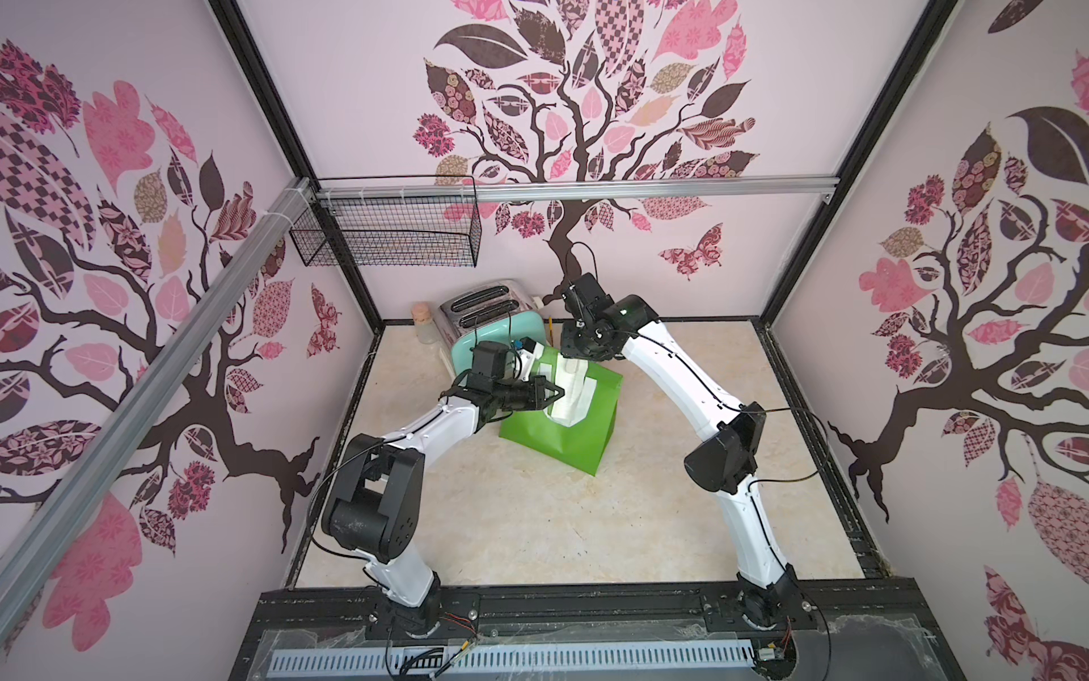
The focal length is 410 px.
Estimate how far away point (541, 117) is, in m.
0.842
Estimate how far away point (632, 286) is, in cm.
120.8
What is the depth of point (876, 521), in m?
0.877
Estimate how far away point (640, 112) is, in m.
0.837
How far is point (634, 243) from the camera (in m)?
1.087
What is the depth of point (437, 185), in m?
0.944
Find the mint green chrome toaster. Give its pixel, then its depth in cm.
(503, 310), 100.4 cm
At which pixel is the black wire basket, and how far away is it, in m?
(329, 232), 0.978 m
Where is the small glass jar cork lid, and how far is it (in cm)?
(423, 312), 110.5 cm
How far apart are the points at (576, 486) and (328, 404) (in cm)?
64.3
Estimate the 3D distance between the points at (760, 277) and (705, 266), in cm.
17.2
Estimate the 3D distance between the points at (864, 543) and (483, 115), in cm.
118.8
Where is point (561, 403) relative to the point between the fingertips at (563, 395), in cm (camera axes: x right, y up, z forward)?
-0.5, -1.8, -0.5
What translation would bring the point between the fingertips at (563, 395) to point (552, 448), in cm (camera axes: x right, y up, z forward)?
-2.3, -11.7, 1.7
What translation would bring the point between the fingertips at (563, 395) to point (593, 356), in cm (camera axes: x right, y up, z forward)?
5.6, 8.2, -9.3
